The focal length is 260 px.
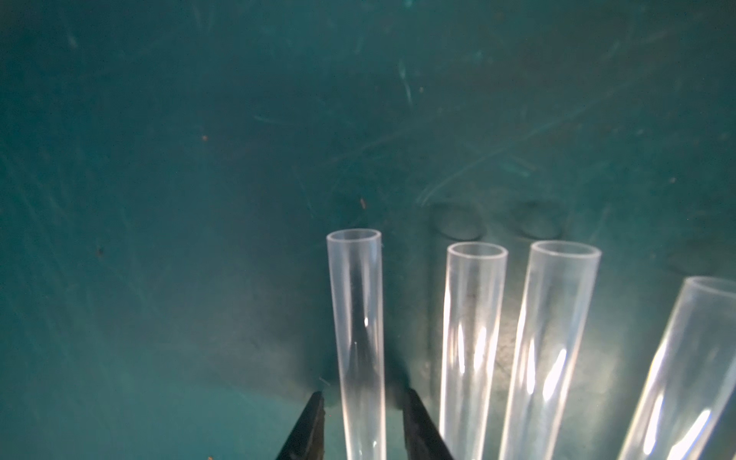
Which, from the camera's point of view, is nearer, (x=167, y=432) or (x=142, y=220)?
(x=142, y=220)

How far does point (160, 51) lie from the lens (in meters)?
0.068

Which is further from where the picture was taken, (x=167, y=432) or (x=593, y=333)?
(x=167, y=432)

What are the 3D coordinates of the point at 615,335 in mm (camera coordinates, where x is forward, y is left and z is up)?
(82, -80, -29)

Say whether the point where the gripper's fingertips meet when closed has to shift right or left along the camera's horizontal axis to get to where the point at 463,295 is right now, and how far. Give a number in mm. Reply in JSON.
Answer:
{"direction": "right", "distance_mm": 29}

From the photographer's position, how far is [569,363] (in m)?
0.083

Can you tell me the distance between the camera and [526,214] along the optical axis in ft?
0.242

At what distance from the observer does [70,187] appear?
8.0 cm

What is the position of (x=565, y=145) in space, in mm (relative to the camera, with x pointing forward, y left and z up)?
(68, -53, 23)

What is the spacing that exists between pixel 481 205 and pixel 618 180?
36 millimetres

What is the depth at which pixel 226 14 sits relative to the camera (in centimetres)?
6.5

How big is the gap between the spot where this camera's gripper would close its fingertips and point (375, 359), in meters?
0.019

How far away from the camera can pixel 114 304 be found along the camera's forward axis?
92 millimetres

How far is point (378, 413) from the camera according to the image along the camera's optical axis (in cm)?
8.9

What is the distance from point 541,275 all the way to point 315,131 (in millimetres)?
76

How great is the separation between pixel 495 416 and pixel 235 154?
0.380ft

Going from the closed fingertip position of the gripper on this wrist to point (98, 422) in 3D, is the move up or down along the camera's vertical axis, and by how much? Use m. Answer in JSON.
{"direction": "down", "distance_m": 0.024}

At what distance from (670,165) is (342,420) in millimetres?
125

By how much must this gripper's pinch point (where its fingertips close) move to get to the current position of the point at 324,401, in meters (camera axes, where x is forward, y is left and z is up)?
(0.002, 0.015, -0.007)

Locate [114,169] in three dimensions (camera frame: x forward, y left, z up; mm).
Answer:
(78, 76, 20)

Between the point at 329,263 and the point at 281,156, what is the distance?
0.033m

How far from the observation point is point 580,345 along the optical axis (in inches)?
3.25

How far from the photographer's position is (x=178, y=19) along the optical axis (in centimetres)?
6.6

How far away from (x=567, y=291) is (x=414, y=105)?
2.65 inches

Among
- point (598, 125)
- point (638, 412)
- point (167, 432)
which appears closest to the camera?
point (598, 125)

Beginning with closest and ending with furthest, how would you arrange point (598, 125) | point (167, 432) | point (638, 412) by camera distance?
1. point (598, 125)
2. point (638, 412)
3. point (167, 432)
